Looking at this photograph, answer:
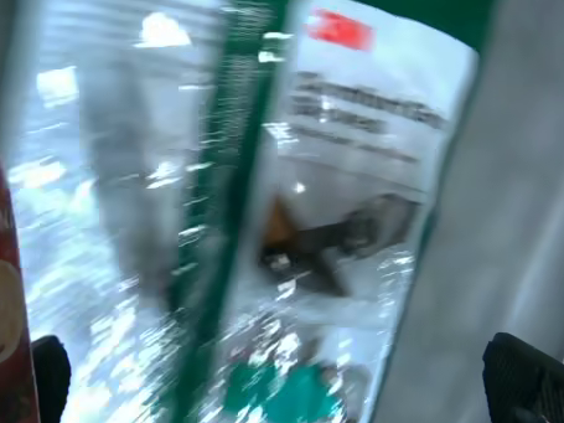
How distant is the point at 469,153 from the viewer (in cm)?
13.9

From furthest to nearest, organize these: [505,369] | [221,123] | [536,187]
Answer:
[536,187] > [221,123] > [505,369]

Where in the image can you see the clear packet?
(340,213)

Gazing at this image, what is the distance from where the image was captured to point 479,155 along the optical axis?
0.458 ft

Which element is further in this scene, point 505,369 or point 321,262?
point 321,262

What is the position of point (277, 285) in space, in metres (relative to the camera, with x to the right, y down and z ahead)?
(-0.002, 0.024, 0.132)

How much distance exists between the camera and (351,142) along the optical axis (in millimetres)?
129

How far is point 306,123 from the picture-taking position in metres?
0.12

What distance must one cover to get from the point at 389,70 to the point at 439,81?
0.72 inches

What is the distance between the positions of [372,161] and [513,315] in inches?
3.11

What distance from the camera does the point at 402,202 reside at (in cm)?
13.9

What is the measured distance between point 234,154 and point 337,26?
5.0 cm

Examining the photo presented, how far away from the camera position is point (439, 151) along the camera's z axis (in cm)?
13.8

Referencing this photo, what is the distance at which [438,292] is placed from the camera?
0.15 metres

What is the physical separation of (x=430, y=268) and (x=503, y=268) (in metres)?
0.03

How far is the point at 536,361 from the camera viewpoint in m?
0.08

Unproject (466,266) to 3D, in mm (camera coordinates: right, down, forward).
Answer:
(67, 20, 146)
